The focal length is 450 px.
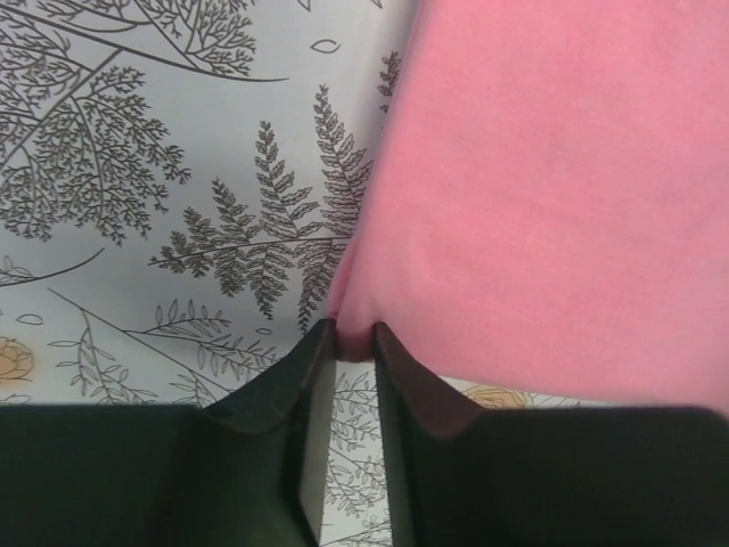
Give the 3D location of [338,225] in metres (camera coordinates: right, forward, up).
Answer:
(-0.005, 0.134, 0.016)

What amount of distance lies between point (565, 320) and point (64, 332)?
0.534ft

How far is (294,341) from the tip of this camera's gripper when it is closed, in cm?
2.0

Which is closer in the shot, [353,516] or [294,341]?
[294,341]

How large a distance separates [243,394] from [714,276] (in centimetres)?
15.3

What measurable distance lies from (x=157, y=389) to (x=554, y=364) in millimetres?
139

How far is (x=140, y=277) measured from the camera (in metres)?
0.134

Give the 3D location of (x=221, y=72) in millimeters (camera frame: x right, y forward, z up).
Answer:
(-34, 111, 51)

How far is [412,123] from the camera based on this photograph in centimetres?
11.7

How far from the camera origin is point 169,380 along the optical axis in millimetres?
154

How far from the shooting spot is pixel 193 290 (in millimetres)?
139

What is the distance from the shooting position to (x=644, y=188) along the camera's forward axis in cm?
12.9

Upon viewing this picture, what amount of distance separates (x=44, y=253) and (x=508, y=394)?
16.6 cm

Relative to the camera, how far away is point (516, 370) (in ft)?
0.518

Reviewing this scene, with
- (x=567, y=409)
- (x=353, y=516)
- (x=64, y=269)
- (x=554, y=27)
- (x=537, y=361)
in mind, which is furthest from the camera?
(x=353, y=516)

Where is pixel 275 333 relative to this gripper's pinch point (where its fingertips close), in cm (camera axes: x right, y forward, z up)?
(-2.6, 0.0, -0.1)

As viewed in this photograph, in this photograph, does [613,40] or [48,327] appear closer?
[613,40]

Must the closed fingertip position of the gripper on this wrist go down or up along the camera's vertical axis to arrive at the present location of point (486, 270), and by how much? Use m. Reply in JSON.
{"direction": "up", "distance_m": 0.020}

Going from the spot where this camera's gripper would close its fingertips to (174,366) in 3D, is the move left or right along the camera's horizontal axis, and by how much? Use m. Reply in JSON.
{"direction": "left", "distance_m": 0.060}

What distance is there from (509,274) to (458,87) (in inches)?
2.31

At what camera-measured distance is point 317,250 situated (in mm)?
137

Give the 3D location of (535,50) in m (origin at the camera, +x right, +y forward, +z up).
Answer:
(0.045, 0.110, 0.057)

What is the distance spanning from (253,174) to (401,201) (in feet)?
0.138

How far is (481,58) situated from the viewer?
11.1cm

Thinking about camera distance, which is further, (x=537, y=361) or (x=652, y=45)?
(x=537, y=361)

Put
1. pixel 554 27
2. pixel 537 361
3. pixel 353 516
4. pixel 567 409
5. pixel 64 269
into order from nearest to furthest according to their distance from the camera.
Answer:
pixel 567 409 < pixel 554 27 < pixel 64 269 < pixel 537 361 < pixel 353 516

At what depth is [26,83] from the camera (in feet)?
0.352
